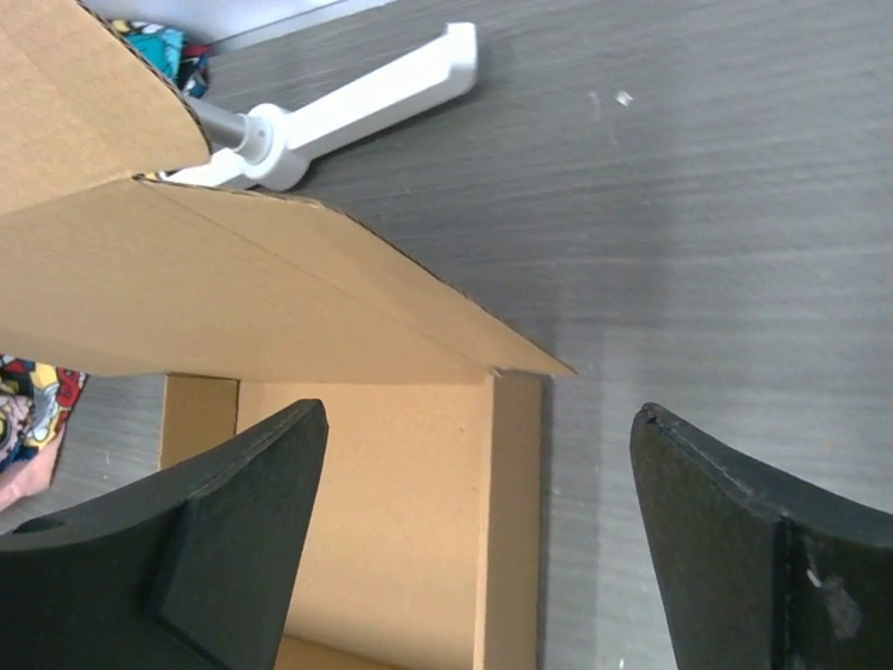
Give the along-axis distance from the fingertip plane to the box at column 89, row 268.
Counting only the direction the gripper points, the box is ahead of the jaw tips by 7.5 cm.
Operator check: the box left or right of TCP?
In this image, the box sits on the gripper's left.
